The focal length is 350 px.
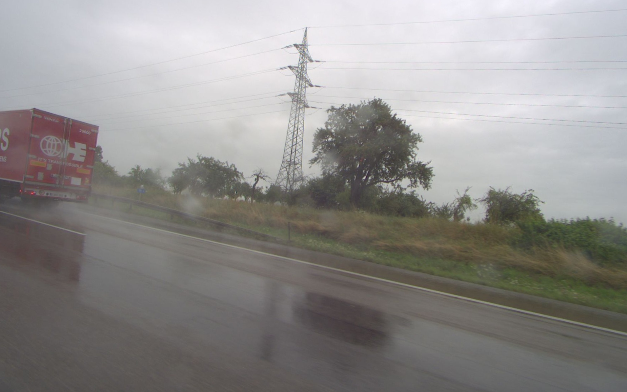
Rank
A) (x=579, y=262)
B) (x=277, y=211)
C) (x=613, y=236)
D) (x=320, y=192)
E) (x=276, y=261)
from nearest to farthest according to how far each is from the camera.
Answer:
(x=276, y=261), (x=579, y=262), (x=613, y=236), (x=277, y=211), (x=320, y=192)

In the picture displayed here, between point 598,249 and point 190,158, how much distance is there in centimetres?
3833

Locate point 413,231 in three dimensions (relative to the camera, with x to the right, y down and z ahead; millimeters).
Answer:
(5020, 1718, 17793)

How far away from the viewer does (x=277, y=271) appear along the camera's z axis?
8334 millimetres

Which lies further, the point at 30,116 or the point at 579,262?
the point at 579,262

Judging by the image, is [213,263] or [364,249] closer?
[213,263]

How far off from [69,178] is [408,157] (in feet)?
90.2

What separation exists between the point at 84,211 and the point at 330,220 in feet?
38.6

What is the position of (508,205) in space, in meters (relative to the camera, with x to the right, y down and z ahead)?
(28.81, 1.44, 53.14)

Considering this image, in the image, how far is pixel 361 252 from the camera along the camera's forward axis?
16.0 metres

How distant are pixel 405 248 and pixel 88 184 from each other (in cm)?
1421

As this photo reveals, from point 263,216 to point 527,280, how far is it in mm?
13850

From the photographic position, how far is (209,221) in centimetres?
1834

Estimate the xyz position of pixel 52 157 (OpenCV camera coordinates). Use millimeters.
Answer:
(-10317, -1479, 13699)

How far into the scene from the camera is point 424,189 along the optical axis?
40.3 meters

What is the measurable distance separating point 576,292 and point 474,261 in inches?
171

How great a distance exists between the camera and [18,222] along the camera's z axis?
12.9 meters

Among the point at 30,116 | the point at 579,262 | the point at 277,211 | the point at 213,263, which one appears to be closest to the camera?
the point at 213,263

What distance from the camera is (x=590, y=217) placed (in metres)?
16.2

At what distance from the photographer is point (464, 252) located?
15387 mm

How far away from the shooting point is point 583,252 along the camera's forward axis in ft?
47.0

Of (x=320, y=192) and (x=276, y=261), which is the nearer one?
(x=276, y=261)

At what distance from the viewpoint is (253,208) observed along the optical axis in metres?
22.4
